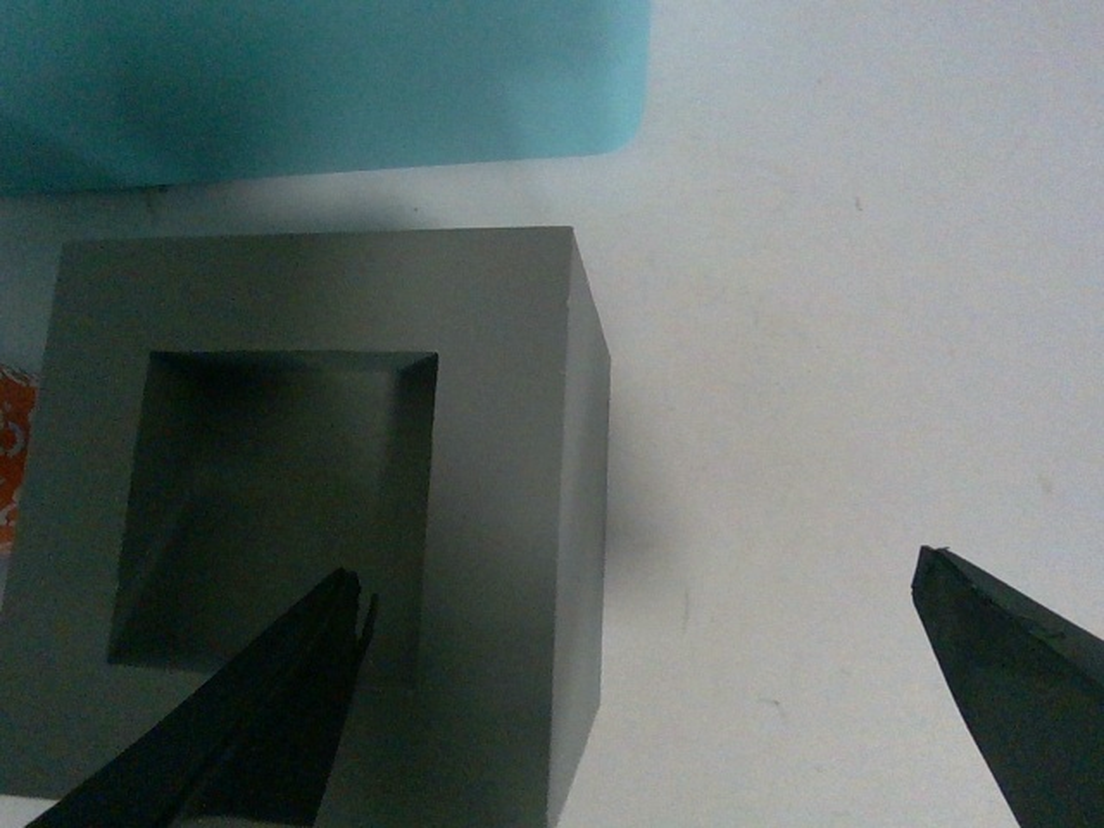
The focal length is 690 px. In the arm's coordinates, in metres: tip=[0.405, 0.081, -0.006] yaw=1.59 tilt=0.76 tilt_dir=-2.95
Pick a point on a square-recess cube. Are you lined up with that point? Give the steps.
Square-recess cube: pixel (273, 409)
Where the gripper would land if lowered vertically: (630, 577)
Offset right in the picture: about -0.059 m
Offset up in the picture: about 0.028 m
Picture right, in the arm's axes = (cos(yaw), sin(yaw)) = (cos(1.59), sin(1.59)) = (-0.019, 1.000)
Picture up, in the arm's axes = (-sin(yaw), cos(yaw)) = (-1.000, -0.019)
Move = offset right * picture right + offset up * picture up = -0.059 * (-0.019, 1.000) + 0.028 * (-1.000, -0.019) = (-0.027, -0.060) m
Target = tip + move = (0.405, 0.081) + (-0.027, -0.060) = (0.378, 0.021) m
Length of the move = sqrt((-0.027)^2 + (-0.060)^2) = 0.066 m
Lined up (within 0.02 m)? 0.066 >= 0.02, so no
